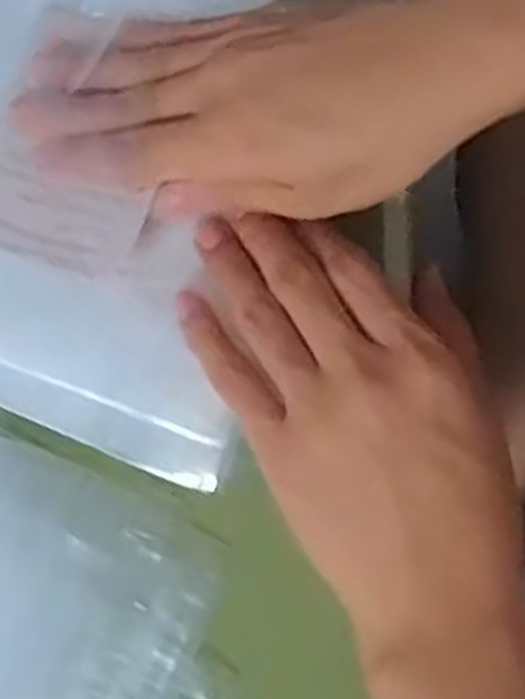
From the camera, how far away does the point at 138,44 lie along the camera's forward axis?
34.7 cm

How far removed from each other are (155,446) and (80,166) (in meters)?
0.103

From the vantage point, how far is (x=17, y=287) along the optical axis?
345mm

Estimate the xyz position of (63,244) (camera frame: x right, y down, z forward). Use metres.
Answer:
(-0.072, -0.038, 0.341)

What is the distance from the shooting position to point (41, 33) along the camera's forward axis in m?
0.363

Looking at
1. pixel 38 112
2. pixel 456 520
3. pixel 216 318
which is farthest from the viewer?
pixel 38 112

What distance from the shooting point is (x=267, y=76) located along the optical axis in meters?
0.294

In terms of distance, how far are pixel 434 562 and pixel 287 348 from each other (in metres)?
0.077

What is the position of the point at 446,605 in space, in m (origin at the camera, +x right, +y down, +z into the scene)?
(0.053, 0.072, 0.289)

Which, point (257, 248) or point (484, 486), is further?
point (257, 248)

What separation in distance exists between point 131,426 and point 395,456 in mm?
98

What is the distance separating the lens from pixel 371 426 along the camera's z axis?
29.1 centimetres

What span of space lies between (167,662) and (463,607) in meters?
0.103

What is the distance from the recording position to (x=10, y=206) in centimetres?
34.9

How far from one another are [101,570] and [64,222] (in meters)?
0.120

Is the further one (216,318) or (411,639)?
(216,318)

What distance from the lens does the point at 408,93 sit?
28.0 centimetres

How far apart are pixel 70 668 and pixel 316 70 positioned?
20.9cm

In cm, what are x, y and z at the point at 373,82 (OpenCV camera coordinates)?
(3.4, -8.1, 27.9)

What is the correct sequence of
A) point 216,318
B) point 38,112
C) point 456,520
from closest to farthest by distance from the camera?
point 456,520, point 216,318, point 38,112

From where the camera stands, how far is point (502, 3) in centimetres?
26.9

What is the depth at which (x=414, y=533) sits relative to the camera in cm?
29.1

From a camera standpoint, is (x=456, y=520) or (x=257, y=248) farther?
(x=257, y=248)
